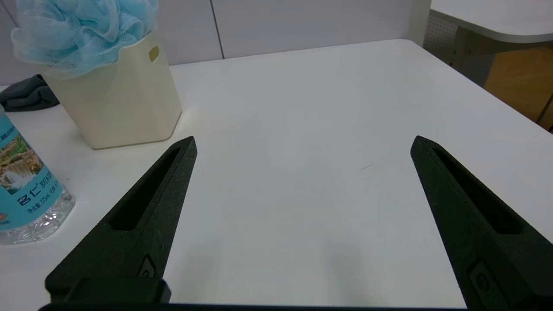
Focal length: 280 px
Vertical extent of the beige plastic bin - 0.118 m.
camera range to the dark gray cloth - 0.486 m.
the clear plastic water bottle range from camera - 0.242 m.
